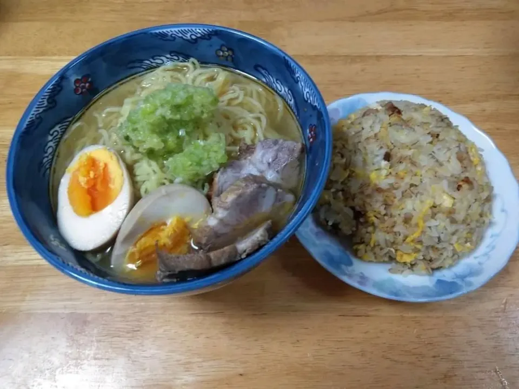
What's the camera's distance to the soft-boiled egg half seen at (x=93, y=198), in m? 0.415 metres
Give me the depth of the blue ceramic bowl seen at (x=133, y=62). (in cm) 44.3 centimetres
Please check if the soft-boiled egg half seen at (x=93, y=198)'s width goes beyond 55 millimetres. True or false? false
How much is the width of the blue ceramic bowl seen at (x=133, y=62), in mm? 191 millimetres
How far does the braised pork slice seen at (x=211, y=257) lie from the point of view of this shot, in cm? 36.3 centimetres
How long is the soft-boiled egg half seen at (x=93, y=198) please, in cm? 6.3 centimetres
